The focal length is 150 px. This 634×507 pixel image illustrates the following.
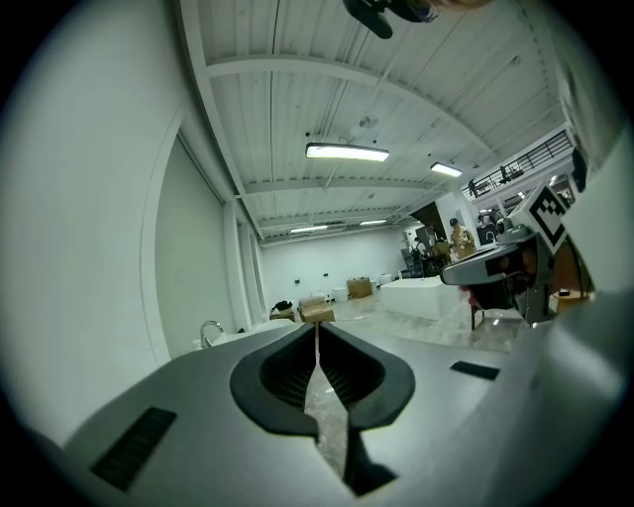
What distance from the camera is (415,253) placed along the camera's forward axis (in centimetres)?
420.2

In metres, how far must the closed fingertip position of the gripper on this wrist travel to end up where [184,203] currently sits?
1.54

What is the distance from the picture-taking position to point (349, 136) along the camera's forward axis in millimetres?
1767

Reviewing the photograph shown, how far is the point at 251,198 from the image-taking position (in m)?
2.79

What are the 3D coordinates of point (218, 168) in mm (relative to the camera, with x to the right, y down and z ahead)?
(-1198, -1014, 1495)

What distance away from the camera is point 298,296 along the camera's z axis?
4.88 metres

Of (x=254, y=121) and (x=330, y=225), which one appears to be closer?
(x=254, y=121)

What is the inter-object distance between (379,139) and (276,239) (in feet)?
12.99

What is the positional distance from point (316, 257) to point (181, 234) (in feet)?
14.30

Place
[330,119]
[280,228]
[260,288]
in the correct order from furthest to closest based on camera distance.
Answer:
[280,228] > [260,288] > [330,119]

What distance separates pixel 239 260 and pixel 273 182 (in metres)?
1.47

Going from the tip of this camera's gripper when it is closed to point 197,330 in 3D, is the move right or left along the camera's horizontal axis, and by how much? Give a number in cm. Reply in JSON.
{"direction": "left", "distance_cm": 94.5}

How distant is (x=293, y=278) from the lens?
491.7 cm

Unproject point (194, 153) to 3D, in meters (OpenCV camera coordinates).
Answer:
(-1.223, -0.983, 1.088)

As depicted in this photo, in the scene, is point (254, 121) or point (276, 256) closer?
point (254, 121)

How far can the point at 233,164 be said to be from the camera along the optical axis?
5.201 ft

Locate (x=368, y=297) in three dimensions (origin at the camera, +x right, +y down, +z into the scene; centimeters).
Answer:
(183.4, 164.4, 505.6)

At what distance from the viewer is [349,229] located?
5244 mm

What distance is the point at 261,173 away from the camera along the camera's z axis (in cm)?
219.0

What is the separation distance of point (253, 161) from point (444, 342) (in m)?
3.59

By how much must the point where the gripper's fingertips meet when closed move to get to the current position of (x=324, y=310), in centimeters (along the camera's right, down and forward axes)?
(14.6, 111.2, 272.6)

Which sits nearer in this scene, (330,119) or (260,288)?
(330,119)

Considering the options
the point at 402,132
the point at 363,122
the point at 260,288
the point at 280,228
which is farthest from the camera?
the point at 280,228

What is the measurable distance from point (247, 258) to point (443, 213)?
6168 millimetres

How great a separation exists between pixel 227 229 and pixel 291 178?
1.42 metres

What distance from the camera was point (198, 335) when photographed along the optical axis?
0.90 m

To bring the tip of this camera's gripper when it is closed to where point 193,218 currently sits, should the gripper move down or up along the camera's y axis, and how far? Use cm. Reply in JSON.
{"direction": "up", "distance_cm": 37.2}
